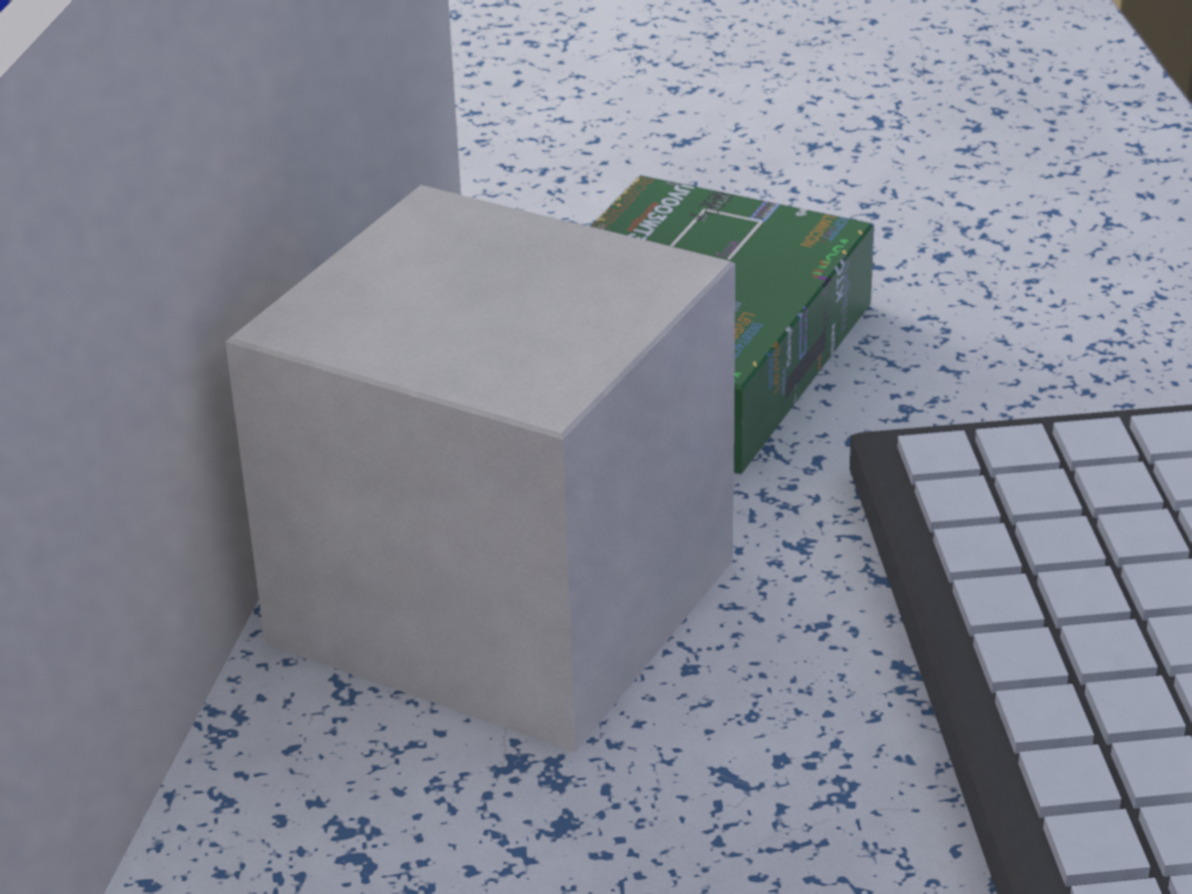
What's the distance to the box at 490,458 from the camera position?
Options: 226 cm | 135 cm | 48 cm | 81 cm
48 cm
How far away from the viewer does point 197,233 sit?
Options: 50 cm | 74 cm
50 cm
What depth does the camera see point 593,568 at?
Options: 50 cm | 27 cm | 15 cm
50 cm
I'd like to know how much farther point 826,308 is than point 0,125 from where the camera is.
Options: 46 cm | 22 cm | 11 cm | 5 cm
22 cm
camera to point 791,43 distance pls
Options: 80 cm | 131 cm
80 cm
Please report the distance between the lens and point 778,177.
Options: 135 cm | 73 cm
73 cm
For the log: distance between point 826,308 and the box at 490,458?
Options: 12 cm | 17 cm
17 cm
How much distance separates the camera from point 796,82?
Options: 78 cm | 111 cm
78 cm
